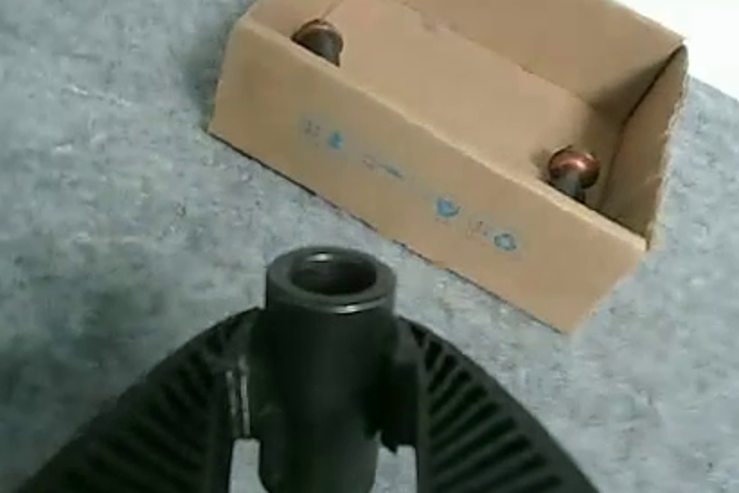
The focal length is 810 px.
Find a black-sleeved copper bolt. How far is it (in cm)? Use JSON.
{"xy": [572, 168], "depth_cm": 33.3}
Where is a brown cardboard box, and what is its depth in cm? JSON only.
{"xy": [484, 63], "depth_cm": 39.2}
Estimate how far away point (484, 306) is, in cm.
28.3
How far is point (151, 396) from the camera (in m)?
0.10
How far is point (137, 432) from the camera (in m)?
0.10
